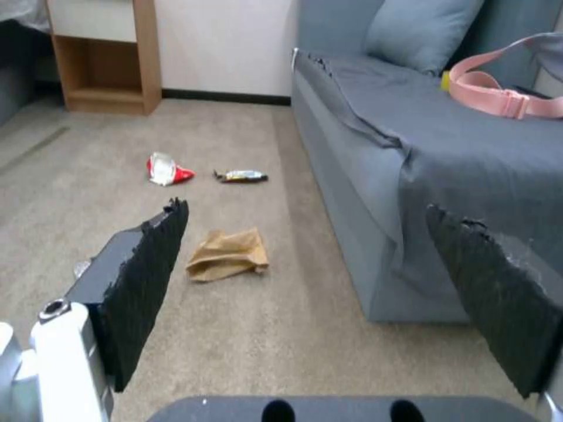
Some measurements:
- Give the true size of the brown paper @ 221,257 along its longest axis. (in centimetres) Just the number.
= 17
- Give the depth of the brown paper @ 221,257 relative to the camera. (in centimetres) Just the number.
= 67
